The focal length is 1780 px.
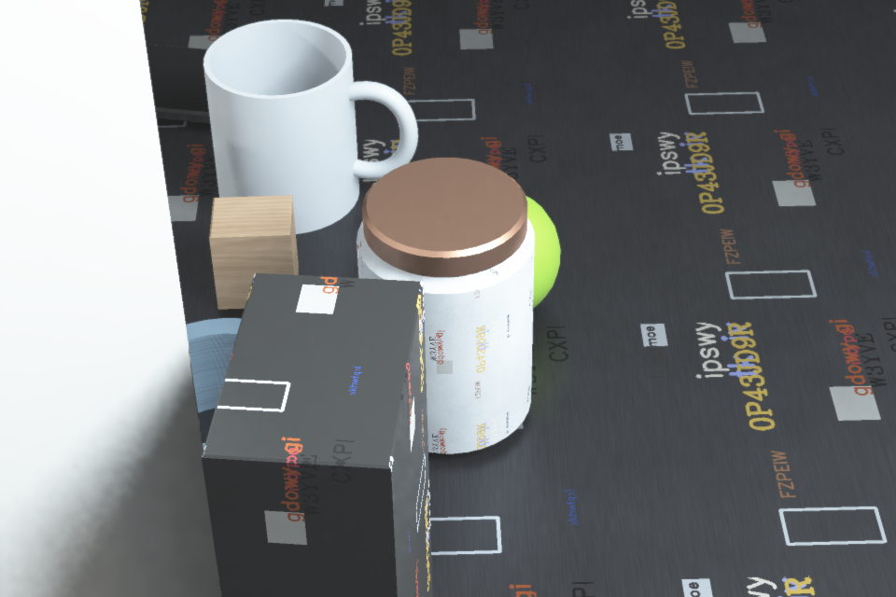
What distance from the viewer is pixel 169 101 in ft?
3.585

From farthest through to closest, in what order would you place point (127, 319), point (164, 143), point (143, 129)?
1. point (164, 143)
2. point (127, 319)
3. point (143, 129)

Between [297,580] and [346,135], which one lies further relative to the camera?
[346,135]

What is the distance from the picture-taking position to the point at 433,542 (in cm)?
82.0

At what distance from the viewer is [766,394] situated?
0.894m

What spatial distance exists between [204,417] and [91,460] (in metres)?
0.213

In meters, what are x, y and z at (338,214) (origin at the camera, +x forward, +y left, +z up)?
(1.008, 0.062, 0.048)

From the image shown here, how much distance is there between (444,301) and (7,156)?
26.3 cm

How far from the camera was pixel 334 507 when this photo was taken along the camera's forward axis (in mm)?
613

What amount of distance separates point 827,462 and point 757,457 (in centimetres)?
3.3

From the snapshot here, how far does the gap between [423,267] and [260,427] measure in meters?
0.193

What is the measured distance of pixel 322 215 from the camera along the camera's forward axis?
1000 mm

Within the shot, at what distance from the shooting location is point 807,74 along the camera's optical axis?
112.1 centimetres

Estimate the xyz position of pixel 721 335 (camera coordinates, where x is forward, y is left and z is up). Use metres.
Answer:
(0.929, -0.143, -0.019)

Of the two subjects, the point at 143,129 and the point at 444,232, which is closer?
the point at 143,129

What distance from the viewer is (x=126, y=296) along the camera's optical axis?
25.29 inches

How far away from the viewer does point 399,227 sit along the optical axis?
0.798m

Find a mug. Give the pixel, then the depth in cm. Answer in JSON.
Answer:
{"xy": [294, 126], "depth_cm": 95.6}
